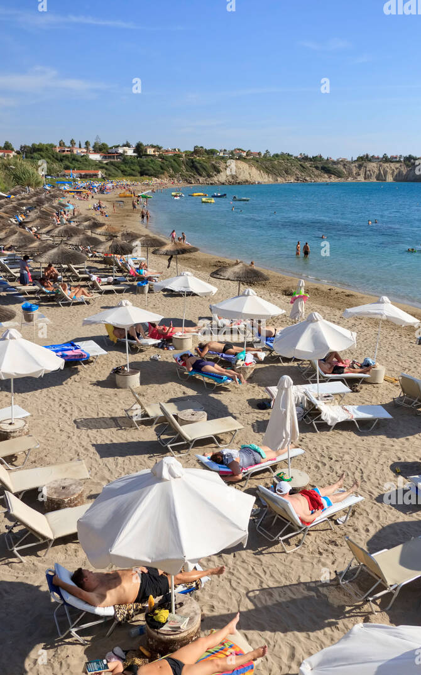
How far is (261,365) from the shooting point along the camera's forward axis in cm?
1227

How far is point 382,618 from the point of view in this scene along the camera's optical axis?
500 centimetres

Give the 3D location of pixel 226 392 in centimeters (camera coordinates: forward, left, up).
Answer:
(1062, -34, -116)

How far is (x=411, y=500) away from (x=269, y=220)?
57.8 m

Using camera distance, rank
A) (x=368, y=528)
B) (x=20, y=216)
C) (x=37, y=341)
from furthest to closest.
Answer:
(x=20, y=216) → (x=37, y=341) → (x=368, y=528)

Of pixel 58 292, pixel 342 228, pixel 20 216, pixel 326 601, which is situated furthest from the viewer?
pixel 342 228

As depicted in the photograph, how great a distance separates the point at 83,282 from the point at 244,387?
38.1 feet

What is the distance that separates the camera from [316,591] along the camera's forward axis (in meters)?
5.33

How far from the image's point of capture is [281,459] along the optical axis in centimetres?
750

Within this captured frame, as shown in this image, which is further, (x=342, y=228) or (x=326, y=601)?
(x=342, y=228)

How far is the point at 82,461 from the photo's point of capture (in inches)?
280

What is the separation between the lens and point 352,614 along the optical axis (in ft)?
16.5

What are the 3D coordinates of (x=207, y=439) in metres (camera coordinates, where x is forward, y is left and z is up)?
(8.57, 0.06, -1.75)

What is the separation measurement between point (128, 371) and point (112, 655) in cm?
681

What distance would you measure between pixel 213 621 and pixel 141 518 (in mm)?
1718

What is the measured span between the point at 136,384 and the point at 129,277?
456 inches

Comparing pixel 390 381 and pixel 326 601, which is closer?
pixel 326 601

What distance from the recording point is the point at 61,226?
71.6 feet

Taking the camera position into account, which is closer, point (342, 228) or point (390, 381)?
point (390, 381)

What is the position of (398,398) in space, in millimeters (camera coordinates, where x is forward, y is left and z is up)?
(10348, -3944, -1278)

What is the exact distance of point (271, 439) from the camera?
6924 millimetres

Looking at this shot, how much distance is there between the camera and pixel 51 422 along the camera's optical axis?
29.4 ft

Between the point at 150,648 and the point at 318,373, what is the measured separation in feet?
22.9
